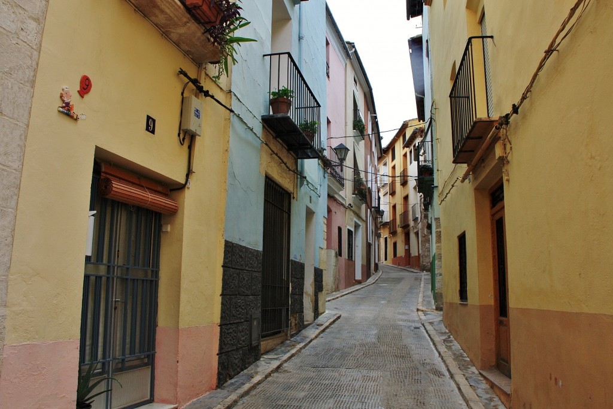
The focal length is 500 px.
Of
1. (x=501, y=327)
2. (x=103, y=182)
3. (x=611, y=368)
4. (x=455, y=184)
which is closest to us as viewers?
(x=611, y=368)

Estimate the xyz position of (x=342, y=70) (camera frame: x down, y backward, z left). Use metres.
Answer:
(-5.42, -20.44, -1.47)

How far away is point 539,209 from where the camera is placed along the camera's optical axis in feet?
14.8

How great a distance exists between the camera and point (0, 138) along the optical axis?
129 inches

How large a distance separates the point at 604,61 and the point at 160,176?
4053mm

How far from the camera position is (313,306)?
1137 centimetres

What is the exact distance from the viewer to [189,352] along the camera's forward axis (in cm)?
562

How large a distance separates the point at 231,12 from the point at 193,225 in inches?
94.3

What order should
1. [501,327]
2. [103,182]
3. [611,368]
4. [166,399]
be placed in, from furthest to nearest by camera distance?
[501,327]
[166,399]
[103,182]
[611,368]

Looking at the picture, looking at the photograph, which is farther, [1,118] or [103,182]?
[103,182]

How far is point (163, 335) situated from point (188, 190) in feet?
5.28

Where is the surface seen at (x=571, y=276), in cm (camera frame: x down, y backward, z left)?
(54, -378, -199)

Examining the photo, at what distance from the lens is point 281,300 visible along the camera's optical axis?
9.12m

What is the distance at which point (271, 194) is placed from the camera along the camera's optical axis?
8.82m

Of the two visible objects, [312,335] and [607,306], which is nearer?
[607,306]

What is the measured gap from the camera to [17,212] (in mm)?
3391

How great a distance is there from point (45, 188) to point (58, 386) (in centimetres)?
144

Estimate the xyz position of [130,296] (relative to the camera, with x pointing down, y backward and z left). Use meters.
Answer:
(0.93, -5.09, 1.78)

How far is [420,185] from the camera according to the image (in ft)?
55.2

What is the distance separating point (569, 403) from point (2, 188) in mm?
4293

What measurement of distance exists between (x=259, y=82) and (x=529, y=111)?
177 inches

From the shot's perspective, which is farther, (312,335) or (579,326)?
(312,335)

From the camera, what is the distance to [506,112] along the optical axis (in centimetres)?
561
